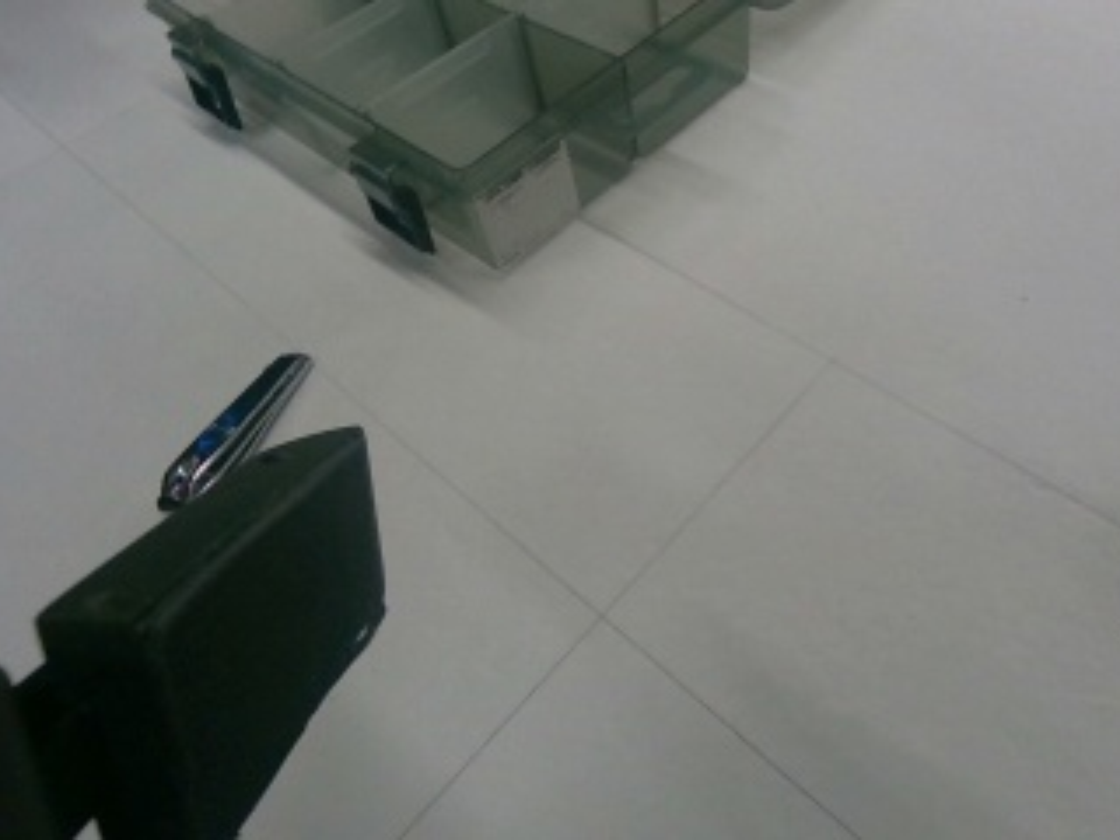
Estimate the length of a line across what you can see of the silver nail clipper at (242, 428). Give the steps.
Actual size ≈ 5.6 cm
Opposite edges: (162, 509), (311, 360)
Size in the image = √((311 - 162)² + (509 - 360)²) = 211 px
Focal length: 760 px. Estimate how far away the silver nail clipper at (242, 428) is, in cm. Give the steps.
Depth = focal length · actual size / size in the image = 760 · 5.6 / 211 = 20.2 cm
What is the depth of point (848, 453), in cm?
19.7
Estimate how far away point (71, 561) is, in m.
0.201
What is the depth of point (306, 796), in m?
0.165
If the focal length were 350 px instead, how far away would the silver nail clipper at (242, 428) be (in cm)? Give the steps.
Depth = focal length · actual size / size in the image = 350 · 5.6 / 211 = 9.3 cm
